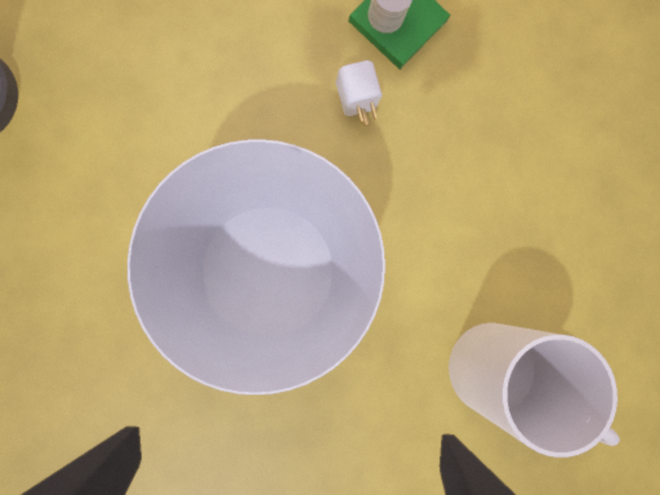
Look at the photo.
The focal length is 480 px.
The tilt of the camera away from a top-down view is 7 degrees.
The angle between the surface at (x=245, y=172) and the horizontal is 82 degrees.
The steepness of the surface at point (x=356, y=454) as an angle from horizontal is 0 degrees.
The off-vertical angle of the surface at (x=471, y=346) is 0 degrees.
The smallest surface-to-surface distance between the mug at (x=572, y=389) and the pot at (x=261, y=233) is 0.103 m.
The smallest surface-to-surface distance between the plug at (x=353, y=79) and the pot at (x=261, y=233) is 0.086 m.
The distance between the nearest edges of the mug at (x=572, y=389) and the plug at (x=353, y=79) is 0.207 m.
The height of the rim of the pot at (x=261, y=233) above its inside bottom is 0.130 m.
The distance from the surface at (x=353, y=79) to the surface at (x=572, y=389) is 0.311 m.
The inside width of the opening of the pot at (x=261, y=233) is 0.155 m.
